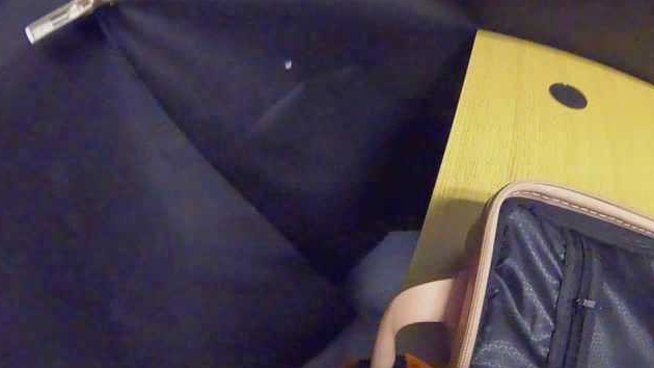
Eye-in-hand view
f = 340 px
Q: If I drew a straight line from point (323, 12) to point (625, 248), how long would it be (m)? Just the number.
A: 0.400
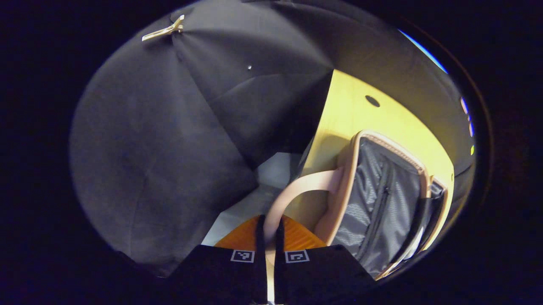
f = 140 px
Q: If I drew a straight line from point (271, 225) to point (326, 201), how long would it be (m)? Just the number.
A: 0.099
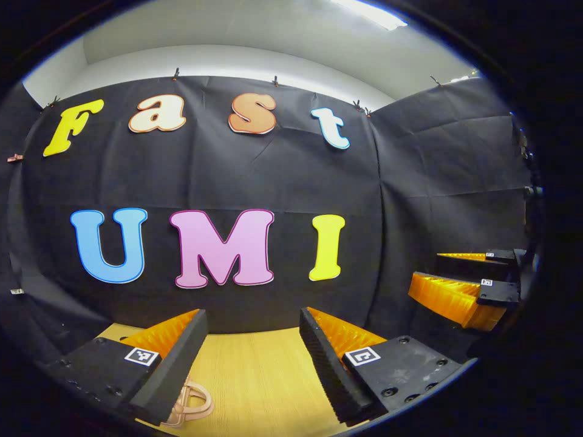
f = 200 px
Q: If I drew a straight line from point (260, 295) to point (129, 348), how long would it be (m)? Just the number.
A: 0.694
